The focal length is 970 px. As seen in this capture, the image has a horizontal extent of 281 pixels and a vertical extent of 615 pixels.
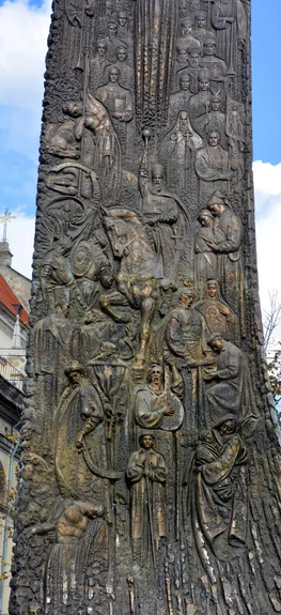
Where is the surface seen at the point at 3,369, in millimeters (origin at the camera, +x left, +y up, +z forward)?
(3792, -1718, 26808)

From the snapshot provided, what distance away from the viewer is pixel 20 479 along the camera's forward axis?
313 inches

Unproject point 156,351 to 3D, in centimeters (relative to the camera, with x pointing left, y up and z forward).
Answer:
(-14, -38, 838)

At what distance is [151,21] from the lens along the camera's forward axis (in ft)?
30.3

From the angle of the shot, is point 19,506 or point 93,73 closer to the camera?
point 19,506

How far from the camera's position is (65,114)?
9.08 metres

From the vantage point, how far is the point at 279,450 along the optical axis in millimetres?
8117

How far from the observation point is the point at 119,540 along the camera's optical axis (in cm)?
780

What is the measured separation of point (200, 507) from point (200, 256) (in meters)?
2.24

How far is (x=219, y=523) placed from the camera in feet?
25.8

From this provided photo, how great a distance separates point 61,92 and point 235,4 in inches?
77.0

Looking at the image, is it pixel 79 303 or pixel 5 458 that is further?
pixel 5 458

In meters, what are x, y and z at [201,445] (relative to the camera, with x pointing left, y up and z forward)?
(-0.51, -1.15, 8.06)

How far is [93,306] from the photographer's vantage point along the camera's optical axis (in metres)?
8.54

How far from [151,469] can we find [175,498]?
32 cm

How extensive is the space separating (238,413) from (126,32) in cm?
387

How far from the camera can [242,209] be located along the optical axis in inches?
351

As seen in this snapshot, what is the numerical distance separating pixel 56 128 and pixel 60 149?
23 centimetres

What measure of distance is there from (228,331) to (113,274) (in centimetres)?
113

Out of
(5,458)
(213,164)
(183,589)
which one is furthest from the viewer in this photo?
(5,458)

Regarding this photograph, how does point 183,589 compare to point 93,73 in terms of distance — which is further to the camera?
point 93,73

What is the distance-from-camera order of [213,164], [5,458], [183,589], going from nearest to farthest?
[183,589] → [213,164] → [5,458]

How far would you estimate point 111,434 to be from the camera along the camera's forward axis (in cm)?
808
